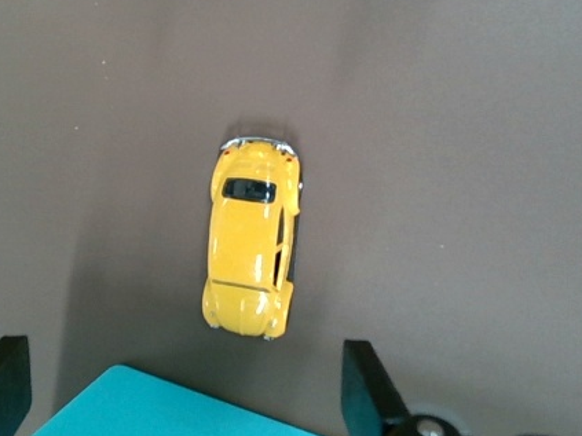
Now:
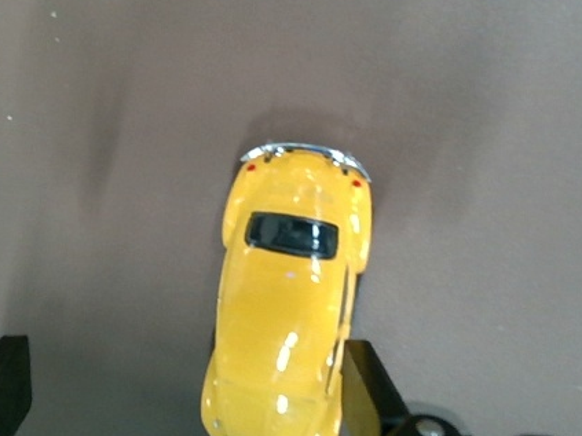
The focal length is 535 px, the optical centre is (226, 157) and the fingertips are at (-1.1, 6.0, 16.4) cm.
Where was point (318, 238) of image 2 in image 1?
[268, 193]
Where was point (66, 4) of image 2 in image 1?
[112, 54]
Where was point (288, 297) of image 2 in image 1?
[249, 228]
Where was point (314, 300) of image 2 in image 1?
[263, 228]
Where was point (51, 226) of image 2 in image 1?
[102, 200]
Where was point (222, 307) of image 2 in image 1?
[211, 239]
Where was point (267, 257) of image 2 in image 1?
[236, 204]
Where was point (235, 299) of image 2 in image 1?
[219, 232]
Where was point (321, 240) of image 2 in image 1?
[269, 193]
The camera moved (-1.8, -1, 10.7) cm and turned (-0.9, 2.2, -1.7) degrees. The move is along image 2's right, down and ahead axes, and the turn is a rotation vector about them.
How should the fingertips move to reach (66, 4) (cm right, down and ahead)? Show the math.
Same point in image 1: (112, 54)
Lens distortion: small
Without the rotation = (112, 54) rotated by (0.9, -2.2, 1.7) degrees = (93, 41)
Parallax in y = 41 - 4 = 37 px
Pixels from centre = 41 - 157 = -116 px
Depth = (focal length * move down - pixels from centre * move ahead) / parallax = (535 * (-1) - (-116) * 10.7) / 37 = (-535 - (-1241.2)) / 37 = 706.2 / 37 = 19.1 cm
Right of the camera = (x - centre x) * depth / focal length = (66 - 226) * 19.1 / 535 = -5.7 cm
Down from the camera = (y - centre y) * depth / focal length = (4 - 157) * 19.1 / 535 = -5.5 cm
From the fingertips = (right, down, depth) - fingertips = (-5.7, -5.5, 19.1) - (-1.1, 6.0, 16.4) = (-4.6, -11.5, 2.7) cm
Would closing now pinch that exact spot? no
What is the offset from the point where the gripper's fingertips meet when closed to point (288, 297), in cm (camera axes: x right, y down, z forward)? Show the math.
Same point in image 1: (249, 228)
Lens distortion: small
Without the rotation = (249, 228) rotated by (0.9, -2.2, 1.7) degrees = (226, 220)
Parallax in y = 220 - 297 = -77 px
Pixels from centre = 220 - 157 = 63 px
Depth = (focal length * move down - pixels from centre * move ahead) / parallax = (535 * (-1) - 63 * 10.7) / (-77) = (-535 - 674.1) / (-77) = -1209.1 / (-77) = 15.7 cm
Right of the camera = (x - centre x) * depth / focal length = (288 - 226) * 15.7 / 535 = 1.8 cm
Down from the camera = (y - centre y) * depth / focal length = (297 - 157) * 15.7 / 535 = 4.1 cm
From the fingertips = (right, down, depth) - fingertips = (1.8, 4.1, 15.7) - (-1.1, 6.0, 16.4) = (2.9, -1.9, -0.7) cm
Would closing now pinch that exact spot? no
